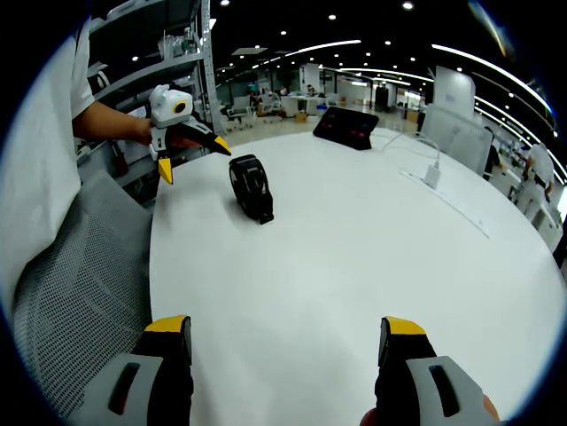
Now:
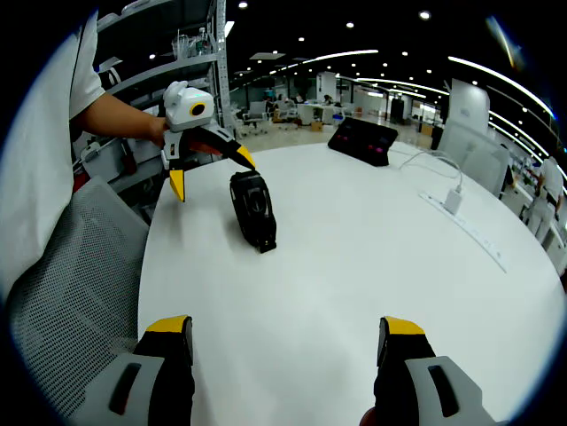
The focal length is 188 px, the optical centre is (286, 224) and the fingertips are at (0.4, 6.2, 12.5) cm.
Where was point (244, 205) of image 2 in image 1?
[243, 182]
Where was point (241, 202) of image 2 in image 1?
[241, 180]
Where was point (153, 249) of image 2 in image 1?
[158, 235]
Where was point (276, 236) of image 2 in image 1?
[273, 209]
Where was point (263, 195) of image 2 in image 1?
[261, 173]
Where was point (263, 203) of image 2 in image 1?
[261, 180]
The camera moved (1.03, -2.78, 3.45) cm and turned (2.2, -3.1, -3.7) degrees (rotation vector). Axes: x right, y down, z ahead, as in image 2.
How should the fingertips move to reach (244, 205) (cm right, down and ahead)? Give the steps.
Same point in image 1: (243, 182)
Lens distortion: small
Without the rotation = (243, 182) rotated by (-2.2, 3.1, 3.7) degrees = (256, 188)
Disparity in y = 188 - 205 = -17 px
Pixels from centre = 188 - 224 = -36 px
Depth = (focal length · move down - pixels from centre · move ahead) / disparity = (188 · (-2.78) - (-36) · 3.45) / (-17) = (-522.64 - (-124.2)) / (-17) = -398.44 / (-17) = 23.4 cm
Right of the camera ≈ -5.4 cm
Down from the camera ≈ -2.5 cm
From the fingertips = (right, down, depth) - fingertips = (-5.4, -2.5, 23.4) - (0.4, 6.2, 12.5) = (-5.8, -8.7, 10.9) cm
Between the fingers? no
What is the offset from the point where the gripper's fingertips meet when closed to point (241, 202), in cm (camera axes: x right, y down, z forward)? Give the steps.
Same point in image 1: (241, 180)
Lens distortion: too large to triangulate
Estimated depth ≈ 23.6 cm
Right of the camera ≈ -5.8 cm
Down from the camera ≈ -2.8 cm
From the fingertips = (right, down, depth) - fingertips = (-5.8, -2.8, 23.6) - (0.4, 6.2, 12.5) = (-6.2, -9.0, 11.1) cm
Between the fingers? no
